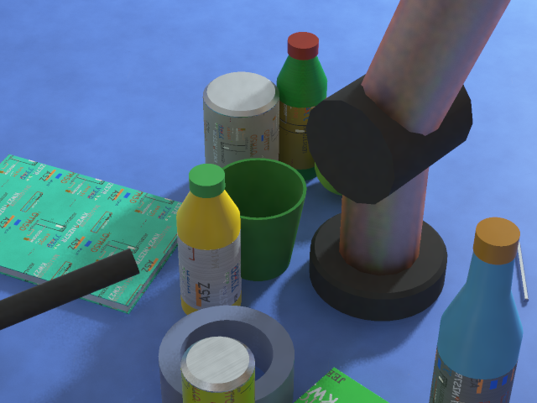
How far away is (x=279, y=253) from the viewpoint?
1.088 metres

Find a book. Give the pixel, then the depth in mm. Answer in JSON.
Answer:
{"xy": [80, 228], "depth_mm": 1146}

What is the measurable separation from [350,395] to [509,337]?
0.168m

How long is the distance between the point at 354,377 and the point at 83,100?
492 millimetres

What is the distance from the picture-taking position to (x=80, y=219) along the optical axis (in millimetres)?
1156

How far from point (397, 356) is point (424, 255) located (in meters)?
0.102

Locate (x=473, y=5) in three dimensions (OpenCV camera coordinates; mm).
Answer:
(144, -138, 841)

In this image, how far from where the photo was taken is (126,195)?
3.888ft

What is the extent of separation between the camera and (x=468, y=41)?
87.3 centimetres

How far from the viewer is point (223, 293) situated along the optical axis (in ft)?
3.434

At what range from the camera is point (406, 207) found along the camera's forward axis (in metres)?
1.019

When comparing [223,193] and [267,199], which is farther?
[267,199]

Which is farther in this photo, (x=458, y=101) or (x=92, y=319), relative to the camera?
(x=92, y=319)

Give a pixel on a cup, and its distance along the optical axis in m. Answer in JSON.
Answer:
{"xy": [265, 198], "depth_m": 1.128}

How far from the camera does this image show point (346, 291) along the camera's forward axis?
1.053m

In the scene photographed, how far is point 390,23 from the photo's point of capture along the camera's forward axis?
0.913m

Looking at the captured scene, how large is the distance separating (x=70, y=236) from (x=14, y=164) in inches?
5.16

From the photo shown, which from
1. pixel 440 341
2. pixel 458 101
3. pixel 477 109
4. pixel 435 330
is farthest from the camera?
pixel 477 109

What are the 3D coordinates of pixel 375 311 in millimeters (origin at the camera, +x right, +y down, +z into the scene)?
(94, 97, 1057)
